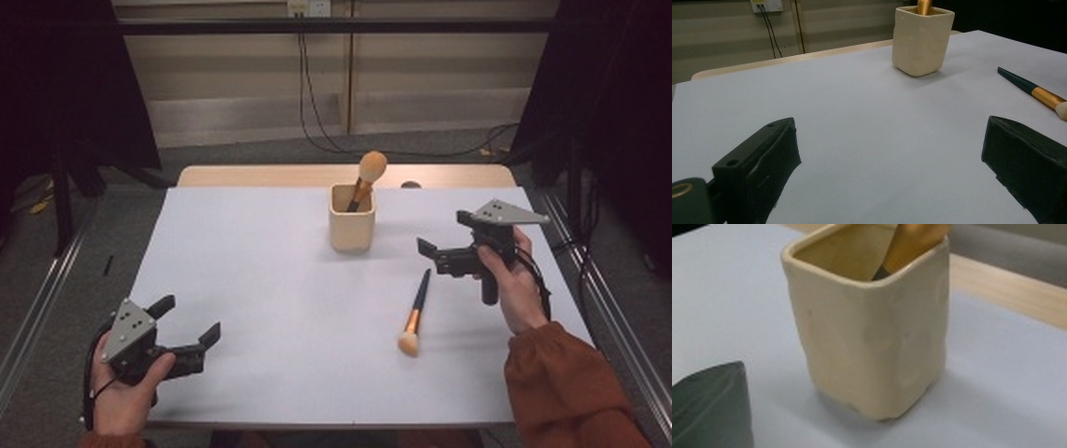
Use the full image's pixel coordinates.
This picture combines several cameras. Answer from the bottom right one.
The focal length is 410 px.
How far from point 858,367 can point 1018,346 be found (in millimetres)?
150

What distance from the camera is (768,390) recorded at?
0.315m

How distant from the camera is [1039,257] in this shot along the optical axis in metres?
1.436

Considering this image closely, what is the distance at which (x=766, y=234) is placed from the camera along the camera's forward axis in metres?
0.552

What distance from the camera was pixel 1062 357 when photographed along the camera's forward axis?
0.310 m

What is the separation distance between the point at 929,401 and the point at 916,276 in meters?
0.103

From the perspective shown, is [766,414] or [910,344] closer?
[910,344]

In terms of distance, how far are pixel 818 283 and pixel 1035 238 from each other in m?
1.373

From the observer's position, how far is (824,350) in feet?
0.855

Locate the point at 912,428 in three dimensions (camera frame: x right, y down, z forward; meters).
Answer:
(0.029, 0.061, 0.271)

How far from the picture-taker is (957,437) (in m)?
0.261

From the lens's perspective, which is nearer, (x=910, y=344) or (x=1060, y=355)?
(x=910, y=344)

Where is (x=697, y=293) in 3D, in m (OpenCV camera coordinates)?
(-0.174, -0.043, 0.444)

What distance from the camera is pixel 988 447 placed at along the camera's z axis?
25.2cm

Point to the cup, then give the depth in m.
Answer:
(872, 325), 0.225 m

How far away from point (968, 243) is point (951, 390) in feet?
4.658

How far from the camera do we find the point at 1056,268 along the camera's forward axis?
4.645 ft

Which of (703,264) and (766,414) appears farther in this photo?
(703,264)
